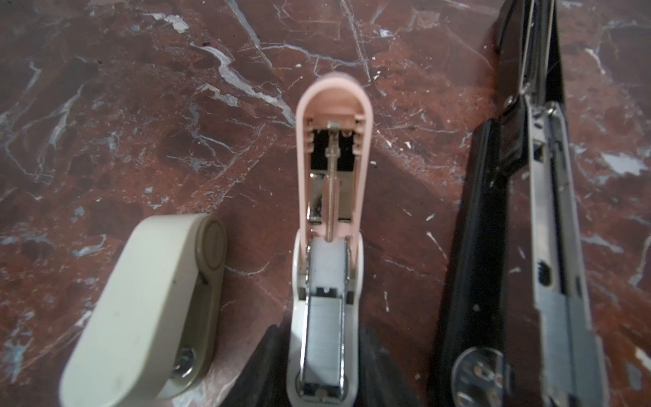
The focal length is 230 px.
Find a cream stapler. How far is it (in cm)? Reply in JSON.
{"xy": [141, 309], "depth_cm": 7.3}
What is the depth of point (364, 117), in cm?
6.5
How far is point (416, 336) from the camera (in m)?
0.098
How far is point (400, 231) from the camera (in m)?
0.118
